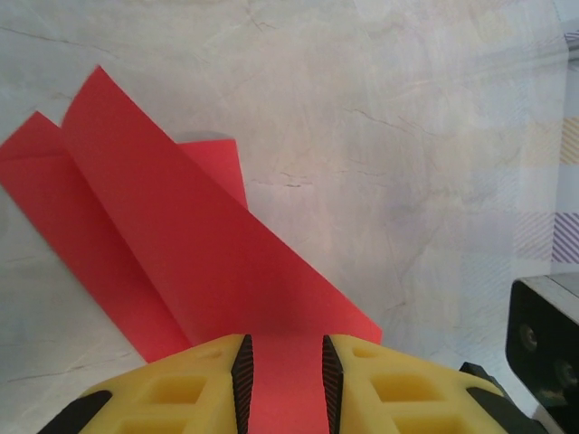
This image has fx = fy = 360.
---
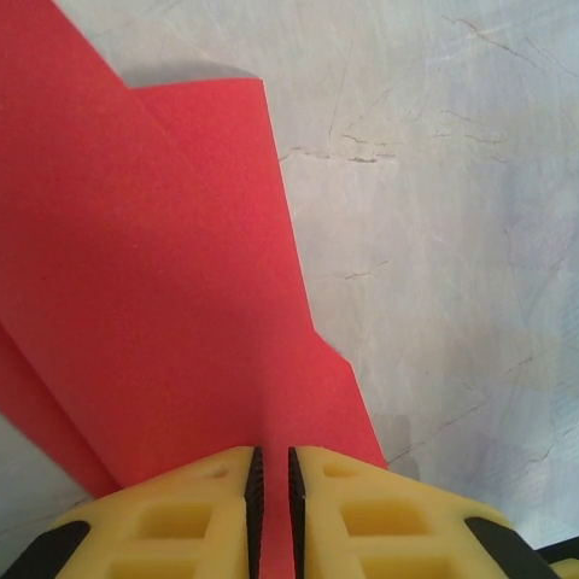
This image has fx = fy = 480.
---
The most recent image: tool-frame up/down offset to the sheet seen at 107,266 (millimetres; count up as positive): +44
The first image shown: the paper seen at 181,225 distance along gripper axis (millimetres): 31
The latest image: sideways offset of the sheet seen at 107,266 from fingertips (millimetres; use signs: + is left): +26
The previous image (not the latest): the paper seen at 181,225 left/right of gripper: left
